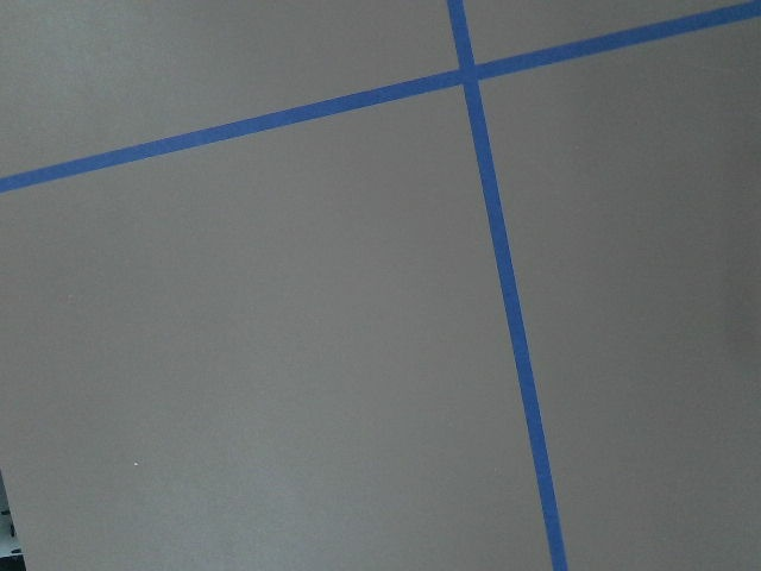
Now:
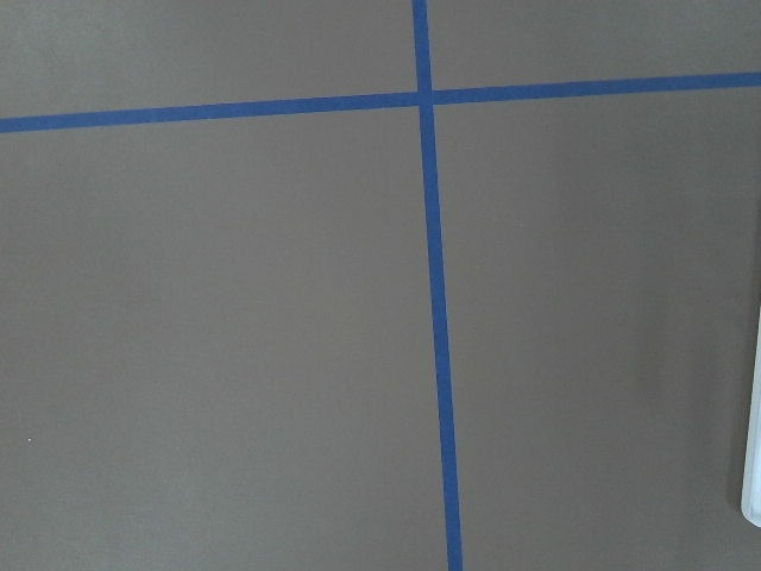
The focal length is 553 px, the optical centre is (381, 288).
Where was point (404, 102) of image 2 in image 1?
[447, 83]
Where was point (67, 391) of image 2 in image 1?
[161, 416]
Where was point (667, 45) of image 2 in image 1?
out of view
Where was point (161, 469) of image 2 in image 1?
[259, 478]
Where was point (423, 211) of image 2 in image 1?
[481, 194]
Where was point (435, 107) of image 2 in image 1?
[480, 83]
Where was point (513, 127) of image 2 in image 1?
[566, 91]
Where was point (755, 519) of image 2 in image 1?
out of view
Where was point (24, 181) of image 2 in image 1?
[88, 222]
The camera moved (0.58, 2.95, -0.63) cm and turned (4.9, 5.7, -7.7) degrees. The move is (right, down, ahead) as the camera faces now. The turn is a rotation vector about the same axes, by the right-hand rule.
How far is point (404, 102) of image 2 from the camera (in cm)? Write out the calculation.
Same point in image 1: (447, 83)
Lens distortion: small
Without the rotation = (447, 83) rotated by (-4.9, -5.7, 7.7) degrees = (414, 143)
Disparity in y = 143 - 102 = 41 px
Pixels from centre = 143 - 288 = -145 px
Depth = (focal length * move down - pixels from centre * move ahead) / disparity = (553 * 2.95 - (-145) * (-0.63)) / 41 = (1631.35 - 91.35) / 41 = 1540 / 41 = 37.6 cm
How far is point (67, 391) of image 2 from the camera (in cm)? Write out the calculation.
Same point in image 1: (161, 416)
Lens distortion: small
Without the rotation = (161, 416) rotated by (-4.9, -5.7, 7.7) degrees = (69, 437)
Disparity in y = 437 - 391 = 46 px
Pixels from centre = 437 - 288 = 149 px
Depth = (focal length * move down - pixels from centre * move ahead) / disparity = (553 * 2.95 - 149 * (-0.63)) / 46 = (1631.35 - (-93.87)) / 46 = 1725.22 / 46 = 37.5 cm
